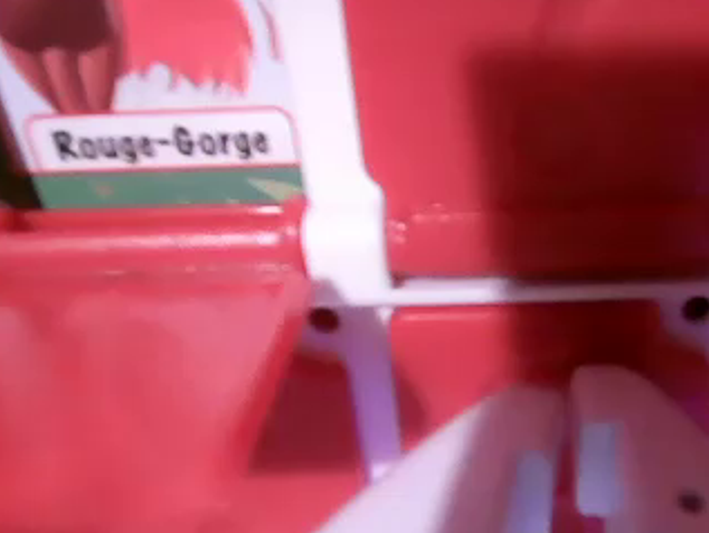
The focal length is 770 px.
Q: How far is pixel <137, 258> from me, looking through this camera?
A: 6.5 centimeters.
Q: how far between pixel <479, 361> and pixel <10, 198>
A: 4.3 centimeters.
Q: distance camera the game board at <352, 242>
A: 6.1 centimeters.
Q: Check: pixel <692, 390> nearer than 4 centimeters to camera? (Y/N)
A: N.
